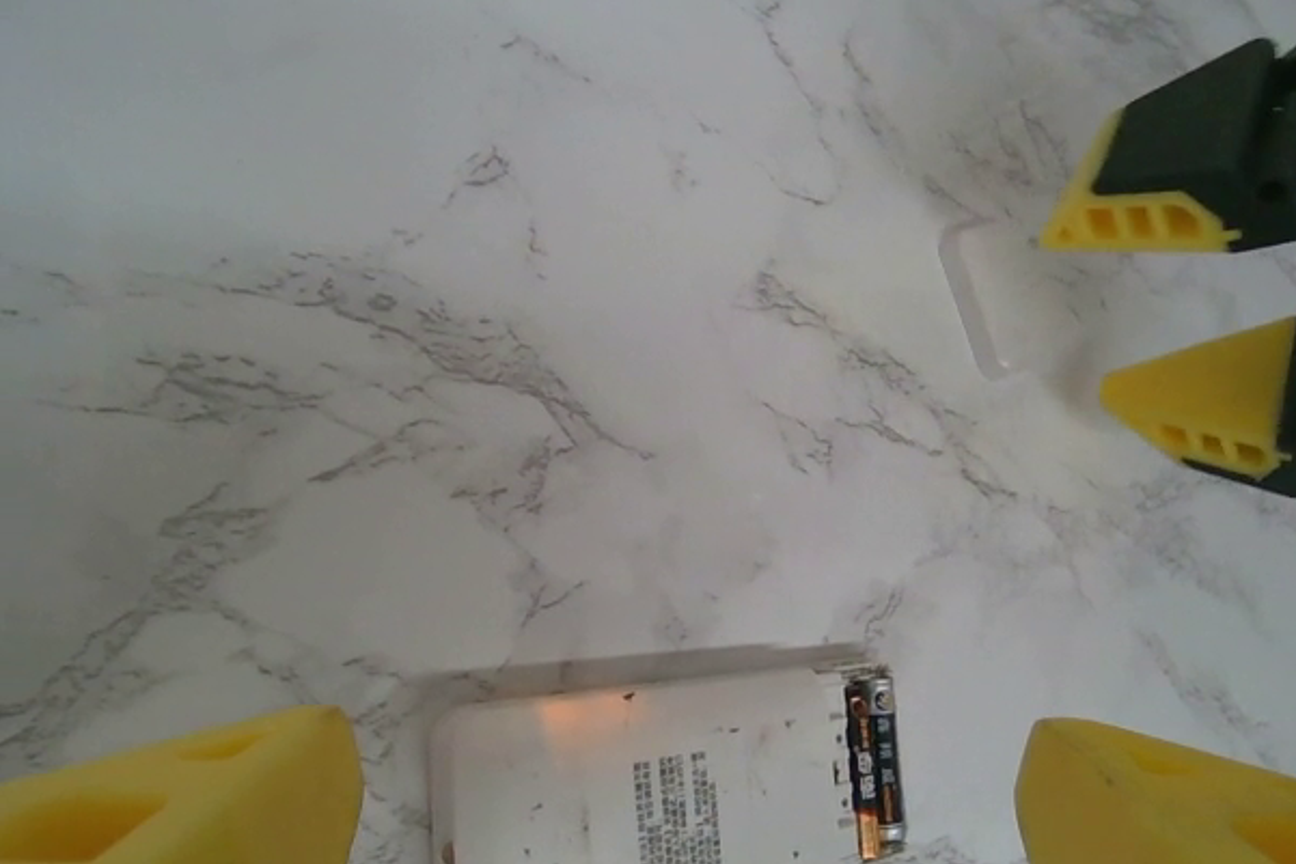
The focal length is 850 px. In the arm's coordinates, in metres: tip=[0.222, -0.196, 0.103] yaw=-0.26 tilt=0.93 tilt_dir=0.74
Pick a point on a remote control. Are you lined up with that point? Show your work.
Remote control: at (643, 811)
Where the gripper would land if it went straight down: (442, 725)
Gap right in the picture ≈ 0.042 m
Gap up in the picture ≈ -0.017 m
Picture right, in the arm's axes = (cos(yaw), sin(yaw)) = (cos(-0.26), sin(-0.26)) = (0.966, -0.257)
Picture up, in the arm's axes = (-sin(yaw), cos(yaw)) = (0.257, 0.966)
Move = gap right × picture right + gap up × picture up = 0.042 × (0.966, -0.257) + (-0.017) × (0.257, 0.966) = (0.036, -0.027) m
Goal = tip + move = (0.222, -0.196) + (0.036, -0.027) = (0.258, -0.223) m
Distance to move = √(0.036² + (-0.027)²) = 0.045 m
Lined up (within 0.02 m)? 0.045 ≥ 0.02, so no
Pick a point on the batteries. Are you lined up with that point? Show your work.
Batteries: at (874, 770)
Where the gripper would land if it went straight down: (442, 725)
Gap right in the picture ≈ 0.114 m
Gap up in the picture ≈ -0.013 m
Picture right, in the arm's axes = (cos(yaw), sin(yaw)) = (cos(-0.26), sin(-0.26)) = (0.966, -0.257)
Picture up, in the arm's axes = (-sin(yaw), cos(yaw)) = (0.257, 0.966)
Move = gap right × picture right + gap up × picture up = 0.114 × (0.966, -0.257) + (-0.013) × (0.257, 0.966) = (0.107, -0.042) m
Goal = tip + move = (0.222, -0.196) + (0.107, -0.042) = (0.329, -0.238) m
Distance to move = √(0.107² + (-0.042)²) = 0.115 m
Lined up (within 0.02 m)? 0.115 ≥ 0.02, so no
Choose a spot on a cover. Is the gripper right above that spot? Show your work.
Cover: at (988, 294)
Where the gripper would land if it went straight down: (442, 725)
Gap right in the picture ≈ 0.194 m
Gap up in the picture ≈ 0.148 m
Picture right, in the arm's axes = (cos(yaw), sin(yaw)) = (cos(-0.26), sin(-0.26)) = (0.966, -0.257)
Picture up, in the arm's axes = (-sin(yaw), cos(yaw)) = (0.257, 0.966)
Move = gap right × picture right + gap up × picture up = 0.194 × (0.966, -0.257) + 0.148 × (0.257, 0.966) = (0.225, 0.093) m
Goal = tip + move = (0.222, -0.196) + (0.225, 0.093) = (0.447, -0.103) m
Distance to move = √(0.225² + 0.093²) = 0.243 m
Lined up (within 0.02 m)? 0.243 ≥ 0.02, so no
